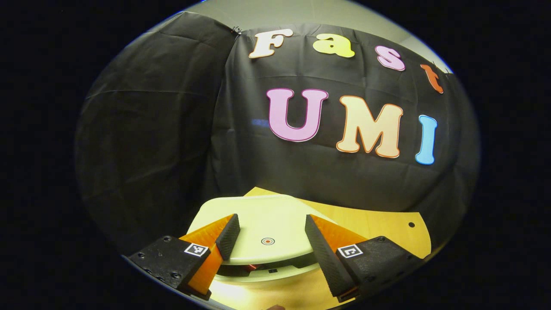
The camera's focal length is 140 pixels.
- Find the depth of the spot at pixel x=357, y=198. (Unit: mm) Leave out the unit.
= 580
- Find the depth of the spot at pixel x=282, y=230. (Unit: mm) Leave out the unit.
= 139
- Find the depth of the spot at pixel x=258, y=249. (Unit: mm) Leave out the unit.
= 106
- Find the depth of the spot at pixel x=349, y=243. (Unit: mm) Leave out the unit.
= 72
